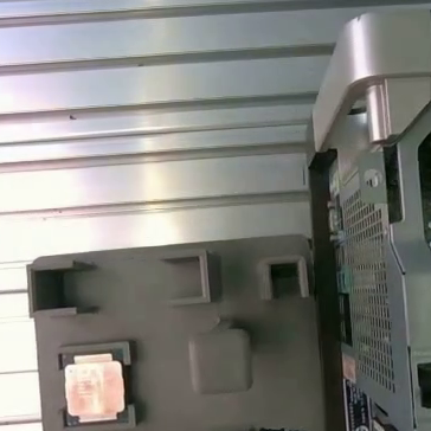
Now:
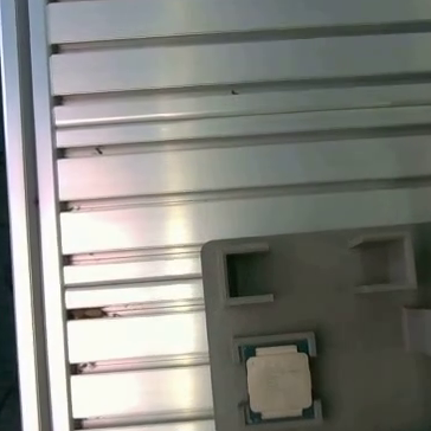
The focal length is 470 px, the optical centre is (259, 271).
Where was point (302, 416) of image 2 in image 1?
[116, 419]
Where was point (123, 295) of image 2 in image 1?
out of view
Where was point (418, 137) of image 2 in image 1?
[240, 159]
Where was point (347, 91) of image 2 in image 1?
[174, 116]
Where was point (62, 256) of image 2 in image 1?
out of view
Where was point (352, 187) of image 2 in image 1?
[177, 206]
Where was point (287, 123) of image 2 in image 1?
[117, 146]
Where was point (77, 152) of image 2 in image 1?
out of view
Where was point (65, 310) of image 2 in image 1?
out of view
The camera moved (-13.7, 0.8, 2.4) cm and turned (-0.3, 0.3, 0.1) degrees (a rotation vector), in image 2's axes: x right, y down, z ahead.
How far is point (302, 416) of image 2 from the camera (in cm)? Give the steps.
Match in image 1: (116, 419)
Lens distortion: small
Corrected for the turn = (116, 419) rotated by (0.3, -0.3, -0.1) degrees = (114, 417)
Shift in x = 114 − 302 = -188 px
Pixels from centre = 114 − 259 = -145 px
Depth = (focal length × move right − pixels from centre × move ahead) / shift = (470 × (-13.7) − (-145) × 2.4) / (-188) = (-6439 − (-348)) / (-188) = -6091 / (-188) = 32.4 cm
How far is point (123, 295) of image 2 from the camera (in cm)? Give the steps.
Match in image 1: out of view, so can't triangulate
Estimated depth ≈ 34.1 cm
